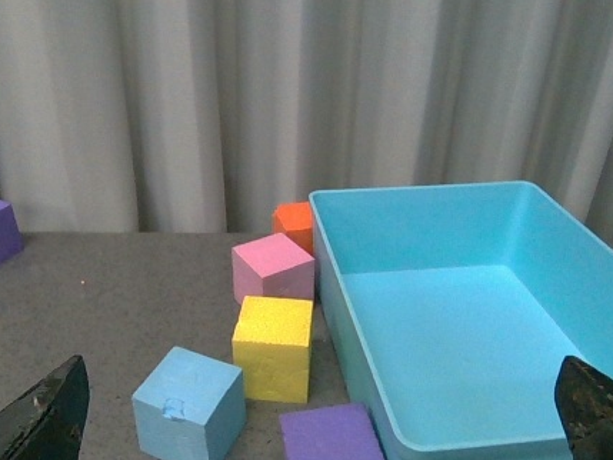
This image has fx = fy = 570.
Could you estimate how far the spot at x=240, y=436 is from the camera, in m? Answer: 0.435 m from the camera.
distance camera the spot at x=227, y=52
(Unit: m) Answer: That's 0.649 m.
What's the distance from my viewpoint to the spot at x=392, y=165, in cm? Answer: Roughly 70.1 cm.
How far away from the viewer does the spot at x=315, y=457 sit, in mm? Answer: About 347 mm from the camera.
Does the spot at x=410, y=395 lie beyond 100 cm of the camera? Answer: No.
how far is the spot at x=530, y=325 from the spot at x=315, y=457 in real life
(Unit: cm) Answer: It's about 30.7 cm.
